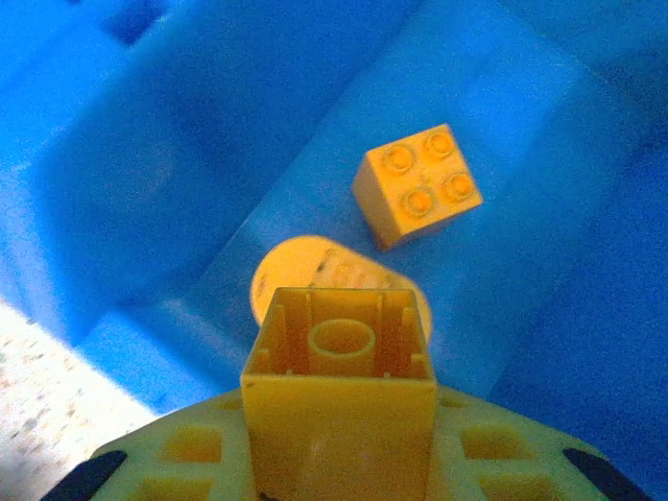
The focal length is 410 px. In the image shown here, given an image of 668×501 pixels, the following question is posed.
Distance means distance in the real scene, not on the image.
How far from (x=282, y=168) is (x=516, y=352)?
4.91 inches

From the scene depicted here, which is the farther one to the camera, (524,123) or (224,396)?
(524,123)

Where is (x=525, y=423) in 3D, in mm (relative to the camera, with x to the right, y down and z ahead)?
(33, 29, 70)

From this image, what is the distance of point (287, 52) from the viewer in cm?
10.9

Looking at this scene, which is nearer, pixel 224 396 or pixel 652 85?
pixel 224 396

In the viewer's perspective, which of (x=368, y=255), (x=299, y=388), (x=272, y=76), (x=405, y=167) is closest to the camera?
(x=299, y=388)

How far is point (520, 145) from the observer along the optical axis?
18.9 cm

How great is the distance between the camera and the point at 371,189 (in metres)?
0.150

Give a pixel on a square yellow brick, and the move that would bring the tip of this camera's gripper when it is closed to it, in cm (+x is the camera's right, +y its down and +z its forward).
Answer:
[418,183], offset (2.7, -5.9, 4.6)

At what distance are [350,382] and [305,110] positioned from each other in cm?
11.3

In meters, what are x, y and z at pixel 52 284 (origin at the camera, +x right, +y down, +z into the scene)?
(-0.059, 0.006, 0.084)

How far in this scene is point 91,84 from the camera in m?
0.062

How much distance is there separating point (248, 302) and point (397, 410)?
0.111 meters

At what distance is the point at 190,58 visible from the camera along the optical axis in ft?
0.252

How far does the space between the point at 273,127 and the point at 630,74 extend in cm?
16.8

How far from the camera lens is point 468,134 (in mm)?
187

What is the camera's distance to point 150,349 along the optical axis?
0.111m

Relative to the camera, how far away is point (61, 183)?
0.221 ft
